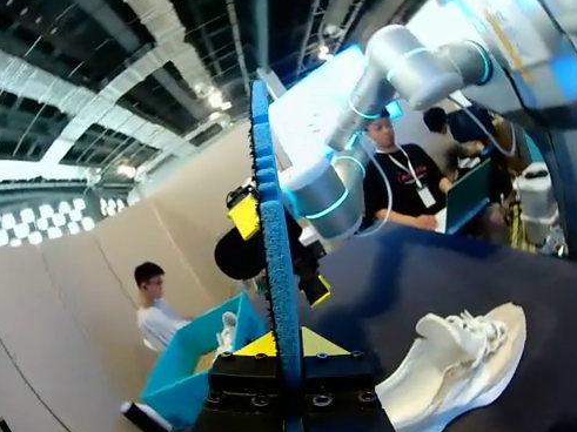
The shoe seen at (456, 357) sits 0.215 meters from the camera.
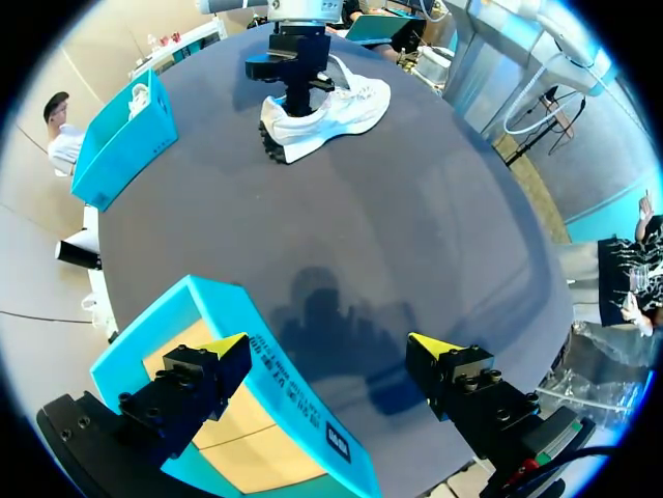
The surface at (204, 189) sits 0.354 meters from the camera.
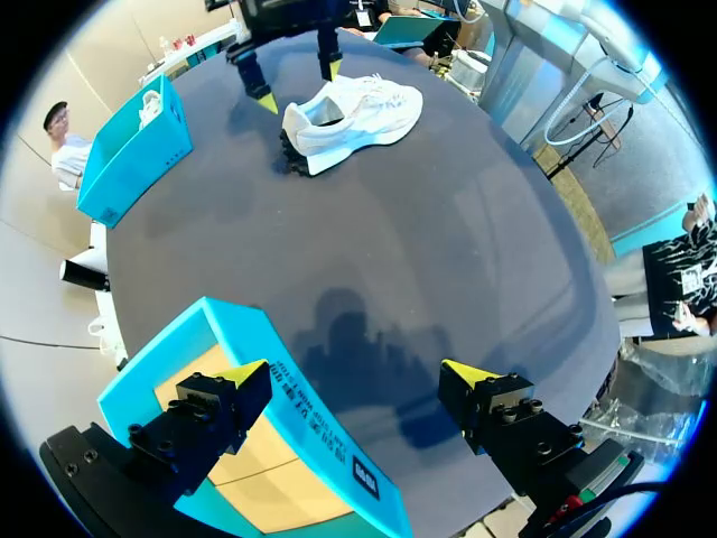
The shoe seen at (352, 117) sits 0.290 meters from the camera.
